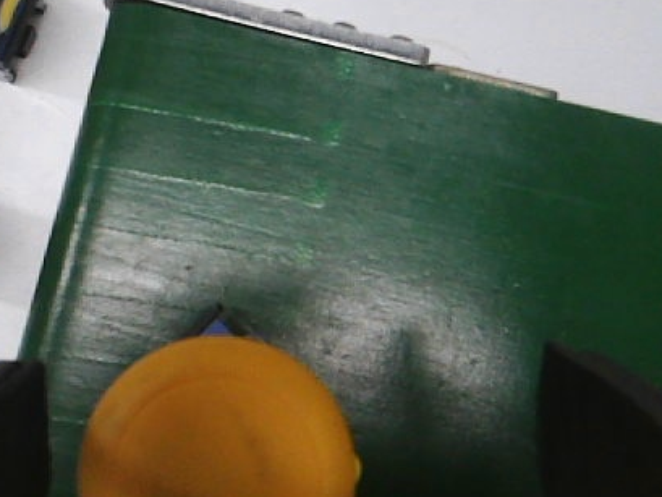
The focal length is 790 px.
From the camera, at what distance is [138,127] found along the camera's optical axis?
0.185m

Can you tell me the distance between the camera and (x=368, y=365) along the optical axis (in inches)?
7.31

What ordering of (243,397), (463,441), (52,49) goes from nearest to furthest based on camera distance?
(243,397) → (463,441) → (52,49)

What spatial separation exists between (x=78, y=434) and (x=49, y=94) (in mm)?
122

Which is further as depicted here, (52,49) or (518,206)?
(52,49)

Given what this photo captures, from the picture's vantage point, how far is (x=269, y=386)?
0.113 metres

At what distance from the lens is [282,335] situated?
7.27 inches

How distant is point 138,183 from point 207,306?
1.31 inches

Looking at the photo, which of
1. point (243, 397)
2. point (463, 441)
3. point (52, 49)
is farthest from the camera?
point (52, 49)

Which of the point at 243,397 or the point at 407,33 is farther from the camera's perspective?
the point at 407,33

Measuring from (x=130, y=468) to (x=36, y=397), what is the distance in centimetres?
1.7

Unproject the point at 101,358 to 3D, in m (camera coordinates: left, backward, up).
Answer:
(0.053, -0.180, -0.025)

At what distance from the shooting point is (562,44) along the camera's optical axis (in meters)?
0.270

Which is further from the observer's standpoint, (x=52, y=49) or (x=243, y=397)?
(x=52, y=49)

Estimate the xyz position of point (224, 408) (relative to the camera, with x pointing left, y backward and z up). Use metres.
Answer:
(0.015, -0.112, -0.023)

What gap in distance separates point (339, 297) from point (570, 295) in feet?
0.179

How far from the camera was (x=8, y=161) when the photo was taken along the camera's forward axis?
0.818 feet

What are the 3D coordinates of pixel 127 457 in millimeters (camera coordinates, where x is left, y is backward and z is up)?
(28, -111, -29)

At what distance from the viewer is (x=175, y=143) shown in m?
0.186

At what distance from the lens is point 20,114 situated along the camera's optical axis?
251 millimetres

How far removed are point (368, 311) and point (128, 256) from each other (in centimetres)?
5.7

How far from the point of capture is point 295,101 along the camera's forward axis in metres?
0.189

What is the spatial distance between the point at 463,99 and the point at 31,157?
0.141m
